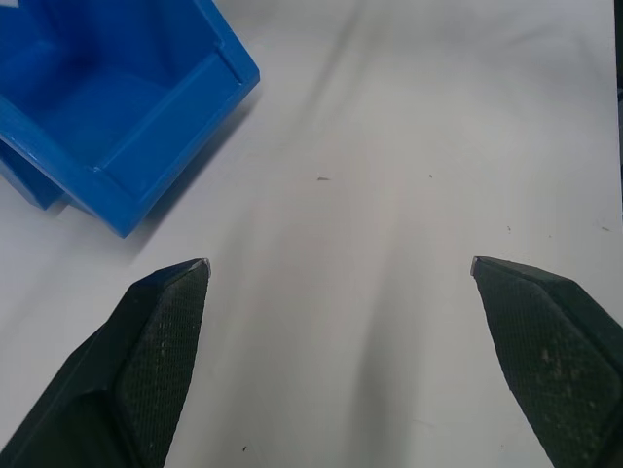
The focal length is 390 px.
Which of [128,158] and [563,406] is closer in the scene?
[563,406]

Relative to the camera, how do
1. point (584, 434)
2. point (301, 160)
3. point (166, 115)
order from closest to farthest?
1. point (584, 434)
2. point (166, 115)
3. point (301, 160)

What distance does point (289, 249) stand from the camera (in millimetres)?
193

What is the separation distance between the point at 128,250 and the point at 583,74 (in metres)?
0.33

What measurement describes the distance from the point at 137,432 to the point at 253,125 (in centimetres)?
20.0

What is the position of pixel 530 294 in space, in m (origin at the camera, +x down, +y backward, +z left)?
(0.012, -0.077, -0.044)

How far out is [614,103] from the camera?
0.863ft

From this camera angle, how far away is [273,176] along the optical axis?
0.22 metres

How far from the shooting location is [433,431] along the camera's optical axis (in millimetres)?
152

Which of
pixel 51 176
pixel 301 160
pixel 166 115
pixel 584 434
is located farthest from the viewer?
pixel 301 160

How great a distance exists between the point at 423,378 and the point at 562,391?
0.333ft

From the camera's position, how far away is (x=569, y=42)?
0.964 feet

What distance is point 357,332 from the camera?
17.3 centimetres

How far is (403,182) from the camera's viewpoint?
218 millimetres

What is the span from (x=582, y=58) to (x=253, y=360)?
1.045ft

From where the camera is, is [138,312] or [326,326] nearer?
[138,312]

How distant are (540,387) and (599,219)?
0.19 metres

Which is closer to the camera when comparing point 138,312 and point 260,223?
point 138,312

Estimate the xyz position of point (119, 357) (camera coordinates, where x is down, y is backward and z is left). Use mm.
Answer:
(19, -60, 30)

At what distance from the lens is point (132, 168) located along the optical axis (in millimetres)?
163

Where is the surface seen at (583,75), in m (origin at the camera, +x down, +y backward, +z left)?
(-0.116, -0.276, -0.198)

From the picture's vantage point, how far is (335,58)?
10.63 inches

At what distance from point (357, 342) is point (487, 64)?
0.747 ft
